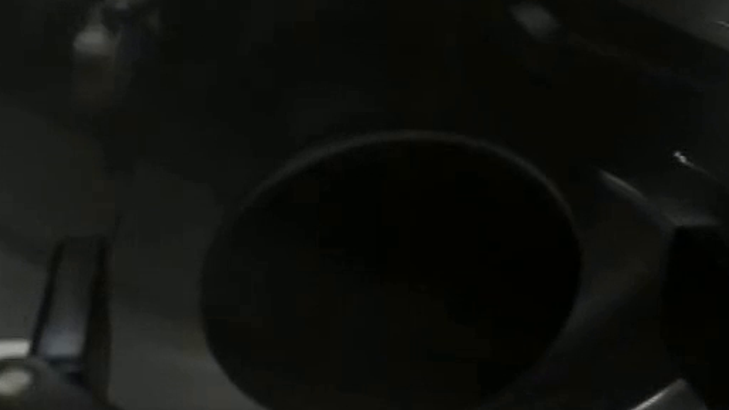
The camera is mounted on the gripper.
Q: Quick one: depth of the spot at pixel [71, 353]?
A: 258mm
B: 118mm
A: B: 118mm
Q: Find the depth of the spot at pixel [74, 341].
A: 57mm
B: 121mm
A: B: 121mm
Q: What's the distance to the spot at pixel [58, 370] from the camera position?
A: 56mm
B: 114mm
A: B: 114mm
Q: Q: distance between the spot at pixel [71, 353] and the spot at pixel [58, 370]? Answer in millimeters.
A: 4mm
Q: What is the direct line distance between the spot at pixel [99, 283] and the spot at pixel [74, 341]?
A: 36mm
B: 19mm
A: B: 19mm
